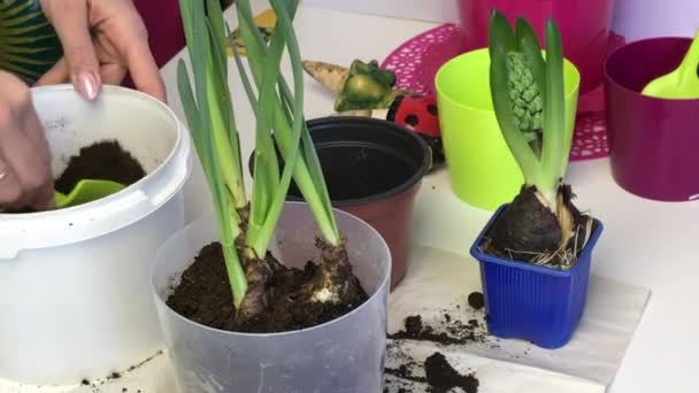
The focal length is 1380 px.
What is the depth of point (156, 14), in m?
1.359
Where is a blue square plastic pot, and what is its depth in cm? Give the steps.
Position in the image: (534, 294)
Endpoints: (483, 284), (584, 303)
Apparent size = √((584 − 483)² + (303 − 284)²) = 103 px
Actual size ≈ 7.0 cm
Depth = focal length × actual size / apparent size = 1380 × 7.0 / 103 = 93.8 cm
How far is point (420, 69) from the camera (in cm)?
125.5
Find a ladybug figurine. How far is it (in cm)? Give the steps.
Position in the image: (420, 121)
Endpoints: (400, 95), (444, 161)
Apparent size = √((444 − 400)² + (161 − 95)²) = 79 px
Actual size ≈ 6.4 cm
Depth = focal length × actual size / apparent size = 1380 × 6.4 / 79 = 111.8 cm
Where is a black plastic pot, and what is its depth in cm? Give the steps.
Position in the image: (371, 175)
Endpoints: (337, 117), (406, 271)
Apparent size = √((406 − 337)² + (271 − 117)²) = 169 px
Actual size ≈ 12.5 cm
Depth = focal length × actual size / apparent size = 1380 × 12.5 / 169 = 102.1 cm
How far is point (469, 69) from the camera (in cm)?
110.3
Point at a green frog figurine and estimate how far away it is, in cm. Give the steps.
Position in the image: (356, 84)
Endpoints: (306, 71), (409, 93)
Apparent size = √((409 − 306)² + (93 − 71)²) = 105 px
Actual size ≈ 8.9 cm
Depth = focal length × actual size / apparent size = 1380 × 8.9 / 105 = 117.0 cm
